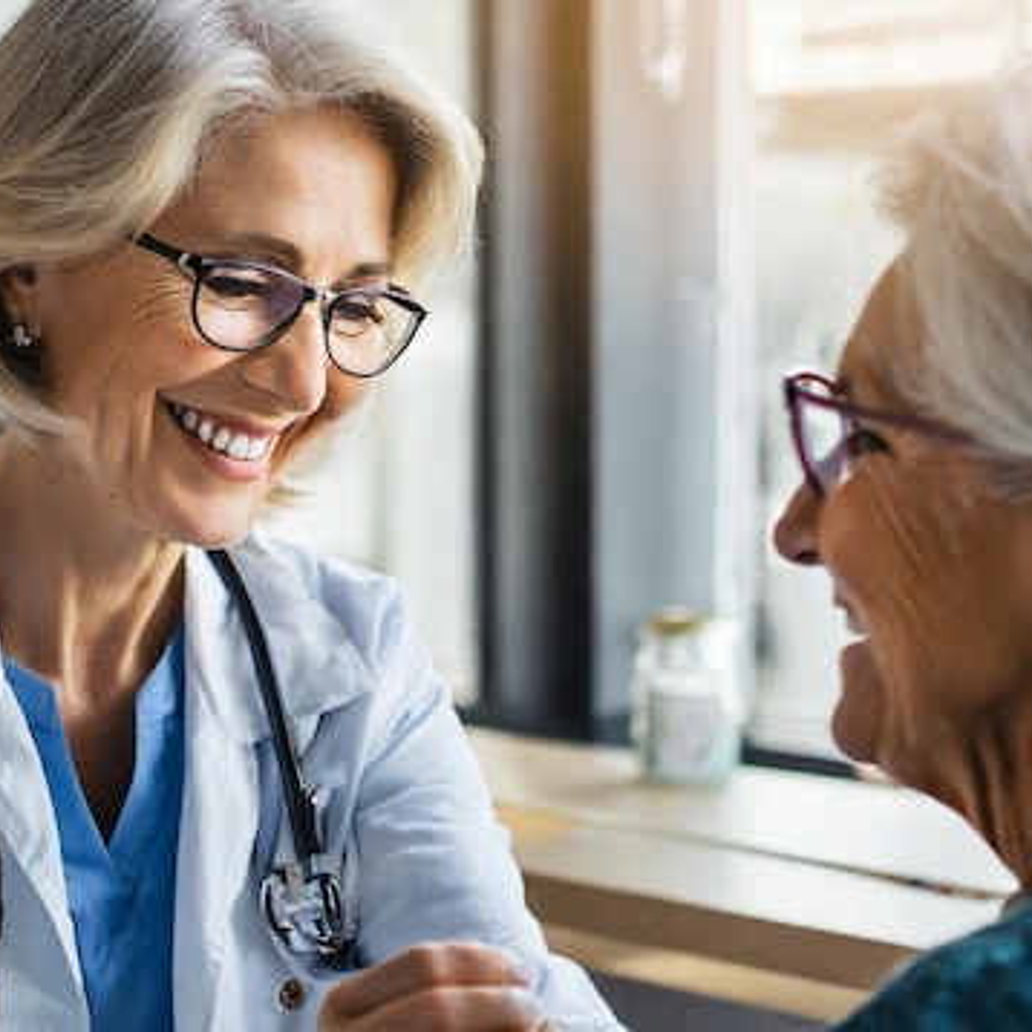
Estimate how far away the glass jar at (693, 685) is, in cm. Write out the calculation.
Opposite edges: (684, 606), (684, 786)
Physical span ≈ 20.5 cm
Span in the image = 786 − 606 = 180 px
Focal length ≈ 2280 px
Depth = focal length × physical span / span in the image = 2280 × 20.5 / 180 = 259.7 cm
